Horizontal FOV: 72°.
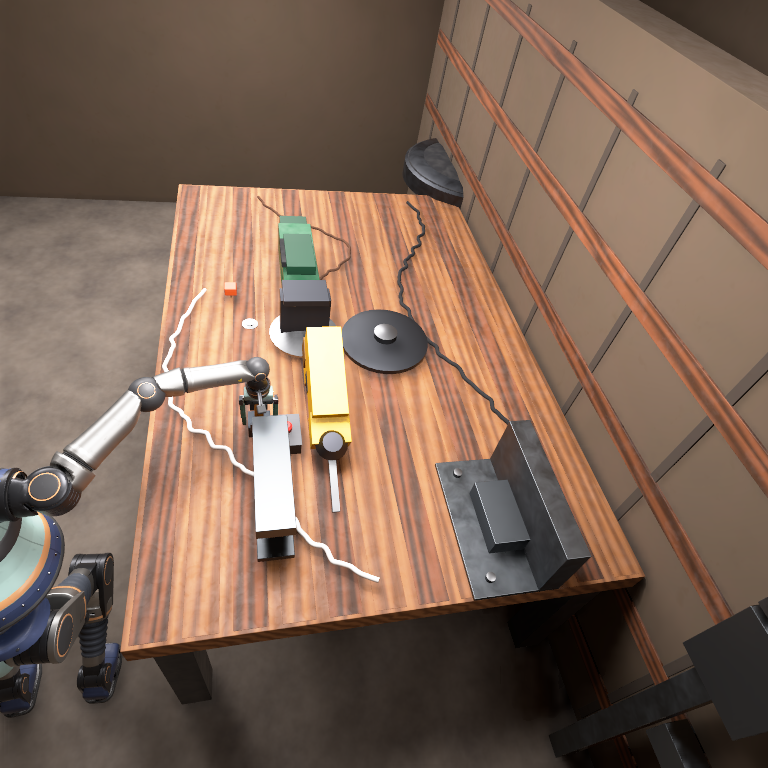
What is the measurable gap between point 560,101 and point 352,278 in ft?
3.412

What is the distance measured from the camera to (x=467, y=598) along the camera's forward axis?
1456mm

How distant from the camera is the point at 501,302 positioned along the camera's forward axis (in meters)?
2.368

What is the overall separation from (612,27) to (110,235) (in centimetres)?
311.4

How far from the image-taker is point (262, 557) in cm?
142.7

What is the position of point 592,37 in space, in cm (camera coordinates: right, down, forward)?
(68.2, -113.4, 173.7)

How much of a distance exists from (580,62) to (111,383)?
2.487m

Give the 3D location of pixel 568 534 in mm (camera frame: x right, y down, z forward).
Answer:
(481, 392, 1383)

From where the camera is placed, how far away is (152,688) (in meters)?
1.854

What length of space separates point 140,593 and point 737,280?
1643 mm

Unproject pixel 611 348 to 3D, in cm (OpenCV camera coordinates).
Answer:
(73.1, -11.4, 170.7)

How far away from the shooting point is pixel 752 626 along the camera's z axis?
42.57 inches

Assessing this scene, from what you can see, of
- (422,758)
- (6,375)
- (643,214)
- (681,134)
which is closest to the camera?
(681,134)

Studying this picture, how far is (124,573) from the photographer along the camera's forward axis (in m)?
2.094

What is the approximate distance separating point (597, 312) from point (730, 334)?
521 millimetres

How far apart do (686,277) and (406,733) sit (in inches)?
68.68

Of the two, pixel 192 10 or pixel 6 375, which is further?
pixel 192 10

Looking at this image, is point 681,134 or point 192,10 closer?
point 681,134

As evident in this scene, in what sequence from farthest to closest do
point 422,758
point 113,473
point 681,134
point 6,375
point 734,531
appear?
point 6,375 → point 113,473 → point 422,758 → point 681,134 → point 734,531

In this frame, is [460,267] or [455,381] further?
[460,267]

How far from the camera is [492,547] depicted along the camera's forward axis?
150.9cm

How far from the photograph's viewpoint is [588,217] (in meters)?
1.796

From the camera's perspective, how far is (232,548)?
1451mm
